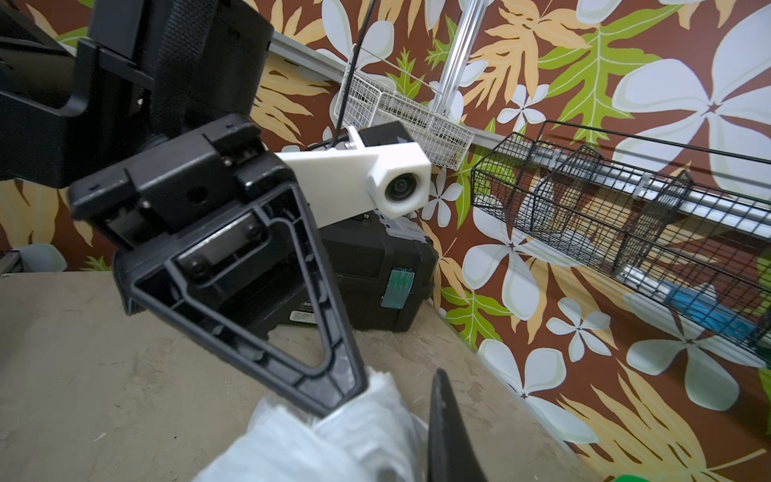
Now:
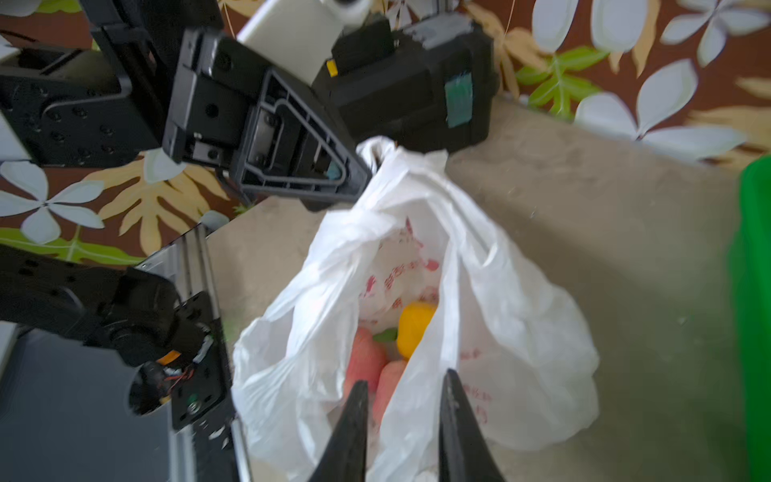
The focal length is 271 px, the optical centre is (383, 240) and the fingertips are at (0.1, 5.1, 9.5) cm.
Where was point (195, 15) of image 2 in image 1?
[225, 103]
